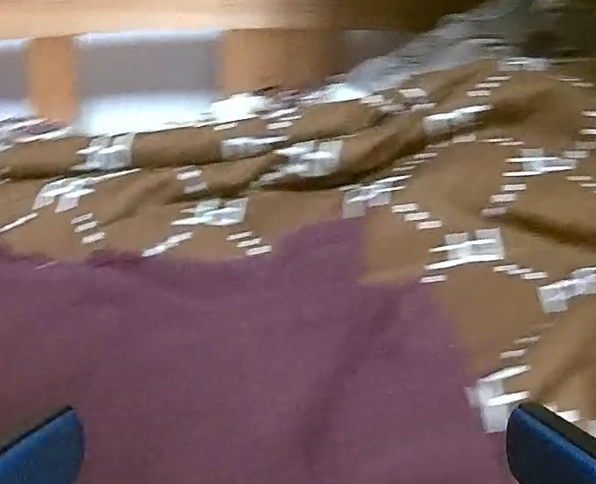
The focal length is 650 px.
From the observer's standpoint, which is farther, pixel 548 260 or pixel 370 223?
pixel 370 223

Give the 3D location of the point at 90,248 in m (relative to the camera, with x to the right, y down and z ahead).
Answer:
(-0.121, 0.003, 0.369)

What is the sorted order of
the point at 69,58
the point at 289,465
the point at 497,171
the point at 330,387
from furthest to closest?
the point at 69,58, the point at 497,171, the point at 330,387, the point at 289,465

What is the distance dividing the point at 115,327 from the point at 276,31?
14.80 inches

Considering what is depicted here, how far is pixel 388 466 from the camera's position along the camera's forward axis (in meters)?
0.22

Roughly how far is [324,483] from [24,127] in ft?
1.54

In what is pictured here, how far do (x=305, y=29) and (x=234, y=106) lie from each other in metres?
0.10

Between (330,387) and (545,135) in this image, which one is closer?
(330,387)

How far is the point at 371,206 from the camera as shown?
376mm

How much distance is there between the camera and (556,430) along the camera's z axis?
11.2 cm

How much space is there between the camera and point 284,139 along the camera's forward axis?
0.40m

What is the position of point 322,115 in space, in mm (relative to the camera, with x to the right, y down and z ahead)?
(15, -79, 408)

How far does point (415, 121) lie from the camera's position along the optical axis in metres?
0.39

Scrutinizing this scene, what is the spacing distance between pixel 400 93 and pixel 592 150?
0.12 m

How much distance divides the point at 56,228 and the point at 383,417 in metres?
0.24

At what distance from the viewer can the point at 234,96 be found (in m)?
0.59

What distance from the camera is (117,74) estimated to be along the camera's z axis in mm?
615

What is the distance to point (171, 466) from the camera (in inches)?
9.22

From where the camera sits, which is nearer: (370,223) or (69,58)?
(370,223)

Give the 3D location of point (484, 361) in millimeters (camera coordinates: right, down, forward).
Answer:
(79, 50, 267)

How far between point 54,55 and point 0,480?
56.0 centimetres

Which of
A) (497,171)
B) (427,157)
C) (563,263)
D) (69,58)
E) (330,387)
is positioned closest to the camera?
(330,387)

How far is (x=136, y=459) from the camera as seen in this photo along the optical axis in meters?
0.24
